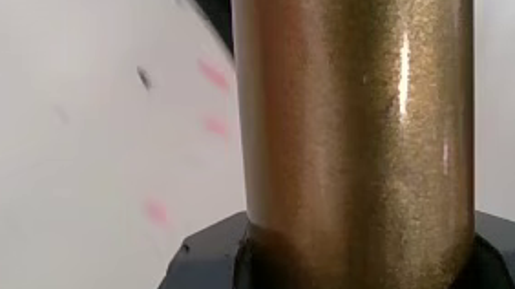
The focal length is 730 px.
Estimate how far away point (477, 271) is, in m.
0.081
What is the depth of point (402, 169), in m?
0.075
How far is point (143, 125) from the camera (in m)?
0.202
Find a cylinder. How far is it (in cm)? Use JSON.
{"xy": [346, 88], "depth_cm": 7.4}
